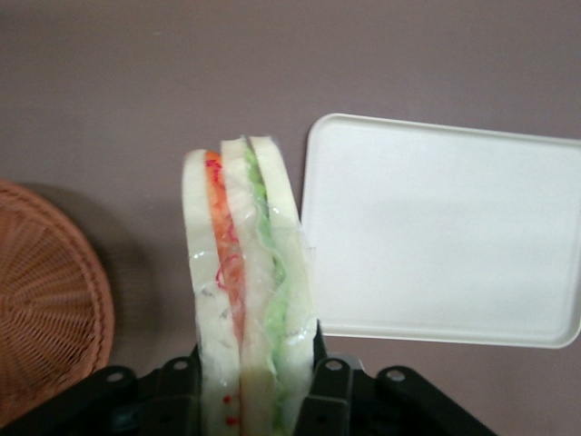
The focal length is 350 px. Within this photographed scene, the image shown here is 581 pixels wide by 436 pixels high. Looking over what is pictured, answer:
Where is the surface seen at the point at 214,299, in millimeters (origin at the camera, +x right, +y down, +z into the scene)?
(-29, 28, 128)

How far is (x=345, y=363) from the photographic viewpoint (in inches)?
4.55

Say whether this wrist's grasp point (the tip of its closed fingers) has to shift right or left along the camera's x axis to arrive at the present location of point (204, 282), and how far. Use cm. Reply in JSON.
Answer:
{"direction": "left", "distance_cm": 2.1}

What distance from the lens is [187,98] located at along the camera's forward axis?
0.40m

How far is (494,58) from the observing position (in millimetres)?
422

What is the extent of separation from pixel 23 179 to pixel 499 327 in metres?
0.61

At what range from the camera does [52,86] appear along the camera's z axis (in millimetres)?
391

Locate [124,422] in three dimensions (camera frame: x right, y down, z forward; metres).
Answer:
(-0.049, 0.059, 0.102)

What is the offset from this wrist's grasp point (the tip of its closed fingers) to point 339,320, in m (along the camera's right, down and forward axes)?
(0.069, 0.068, 0.273)

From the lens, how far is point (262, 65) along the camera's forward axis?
0.41 metres

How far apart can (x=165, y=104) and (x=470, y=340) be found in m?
0.47

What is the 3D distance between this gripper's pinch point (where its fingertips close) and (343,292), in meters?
0.28

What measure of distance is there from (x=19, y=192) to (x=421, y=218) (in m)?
0.44

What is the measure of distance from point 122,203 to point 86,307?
0.413ft

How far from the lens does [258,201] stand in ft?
0.47

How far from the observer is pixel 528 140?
17.04 inches

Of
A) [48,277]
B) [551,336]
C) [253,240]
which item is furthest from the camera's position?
[551,336]

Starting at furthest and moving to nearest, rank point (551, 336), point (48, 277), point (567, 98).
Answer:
point (551, 336), point (567, 98), point (48, 277)

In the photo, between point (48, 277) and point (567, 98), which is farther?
point (567, 98)

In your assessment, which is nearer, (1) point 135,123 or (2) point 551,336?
(1) point 135,123

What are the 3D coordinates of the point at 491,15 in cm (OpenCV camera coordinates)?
(23.7, -24.7, 41.7)

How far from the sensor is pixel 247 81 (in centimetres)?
40.6

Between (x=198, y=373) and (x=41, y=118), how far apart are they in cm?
41.1

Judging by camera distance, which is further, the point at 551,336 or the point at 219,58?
the point at 551,336

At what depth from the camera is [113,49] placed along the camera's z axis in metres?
0.39

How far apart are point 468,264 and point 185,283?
0.35 metres

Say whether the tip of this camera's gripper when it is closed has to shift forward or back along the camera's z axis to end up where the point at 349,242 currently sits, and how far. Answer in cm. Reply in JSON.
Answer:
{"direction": "forward", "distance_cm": 26.6}
